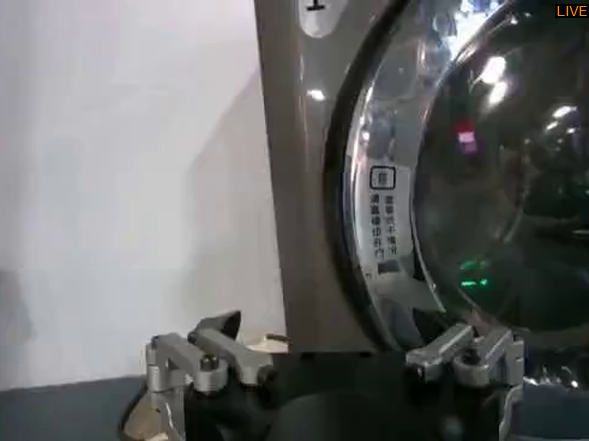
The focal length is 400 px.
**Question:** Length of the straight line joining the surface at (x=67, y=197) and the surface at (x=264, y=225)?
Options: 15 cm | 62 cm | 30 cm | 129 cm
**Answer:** 62 cm

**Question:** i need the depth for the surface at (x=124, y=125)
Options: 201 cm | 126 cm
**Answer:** 126 cm

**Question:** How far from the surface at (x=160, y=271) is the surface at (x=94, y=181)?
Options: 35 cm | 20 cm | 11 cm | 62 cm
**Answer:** 35 cm

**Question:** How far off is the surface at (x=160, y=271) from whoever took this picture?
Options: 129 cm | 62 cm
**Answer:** 129 cm

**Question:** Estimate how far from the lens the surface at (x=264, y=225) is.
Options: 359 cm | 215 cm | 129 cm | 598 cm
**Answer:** 129 cm

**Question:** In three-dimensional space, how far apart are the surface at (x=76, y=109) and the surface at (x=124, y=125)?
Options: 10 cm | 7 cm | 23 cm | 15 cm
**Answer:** 15 cm

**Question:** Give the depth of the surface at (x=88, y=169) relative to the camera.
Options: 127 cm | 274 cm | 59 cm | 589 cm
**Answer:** 127 cm

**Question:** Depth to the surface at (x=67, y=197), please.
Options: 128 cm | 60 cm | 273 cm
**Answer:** 128 cm

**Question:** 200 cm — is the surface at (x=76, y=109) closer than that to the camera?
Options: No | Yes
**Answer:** Yes

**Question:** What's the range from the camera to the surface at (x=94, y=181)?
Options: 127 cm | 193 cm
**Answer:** 127 cm

